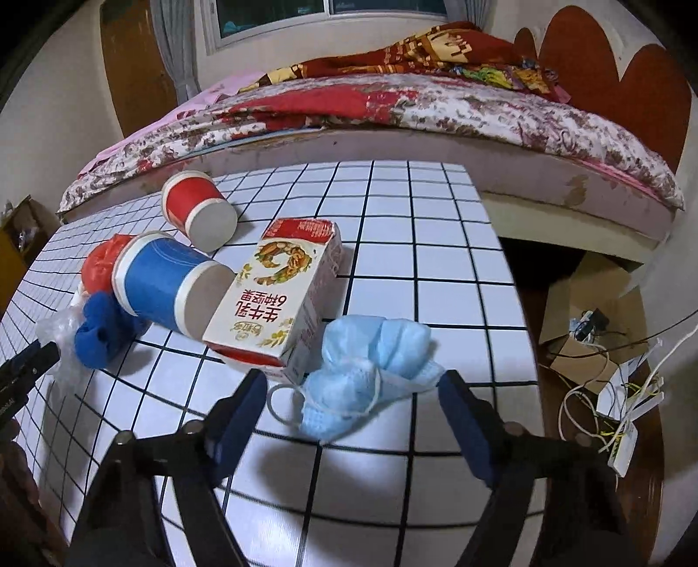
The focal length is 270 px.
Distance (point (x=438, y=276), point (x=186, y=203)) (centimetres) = 23
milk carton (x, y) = (x=279, y=297)
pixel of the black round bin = black round bin not visible
